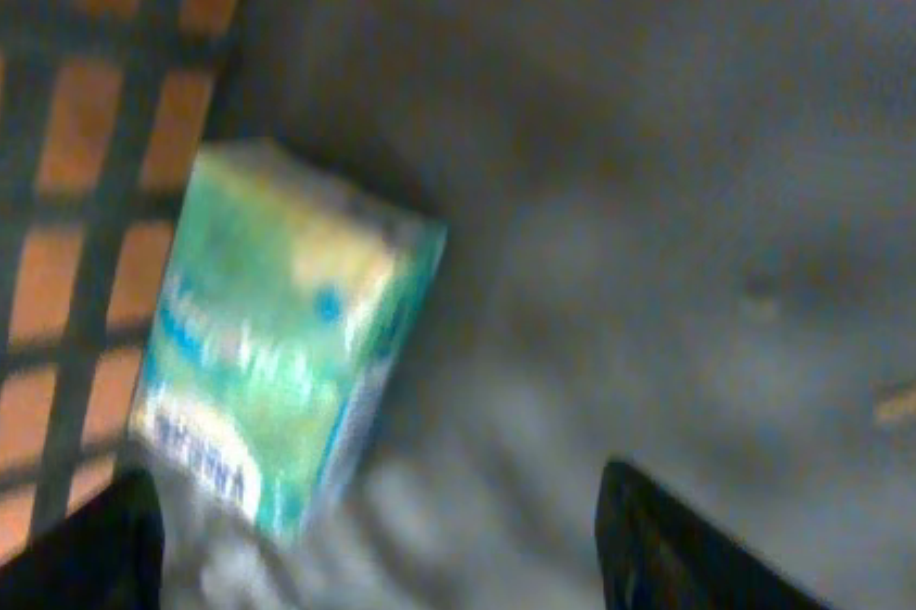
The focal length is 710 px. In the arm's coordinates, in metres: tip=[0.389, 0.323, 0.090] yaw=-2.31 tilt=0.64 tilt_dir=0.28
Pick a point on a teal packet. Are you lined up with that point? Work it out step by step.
Teal packet: pixel (302, 263)
Spot straight below the gripper: (538, 380)
Error right in the image: about -0.031 m
Error up in the image: about 0.027 m
Image right, in the arm's axes = (cos(yaw), sin(yaw)) = (cos(-2.31), sin(-2.31)) = (-0.674, -0.739)
Image up, in the arm's axes = (-sin(yaw), cos(yaw)) = (0.739, -0.674)
Move = error right * image right + error up * image up = -0.031 * (-0.674, -0.739) + 0.027 * (0.739, -0.674) = (0.041, 0.005) m
Goal = tip + move = (0.389, 0.323) + (0.041, 0.005) = (0.430, 0.328) m
Distance to move = sqrt(0.041^2 + 0.005^2) = 0.041 m
Lined up (within 0.02 m)? 0.041 >= 0.02, so no
